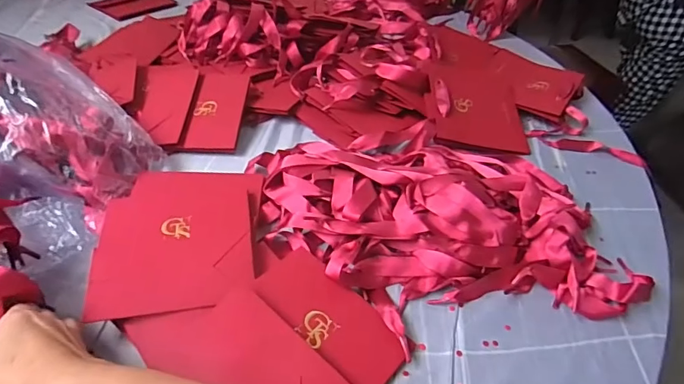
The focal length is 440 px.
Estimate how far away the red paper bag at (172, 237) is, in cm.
44.2
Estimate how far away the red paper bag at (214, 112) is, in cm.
61.1
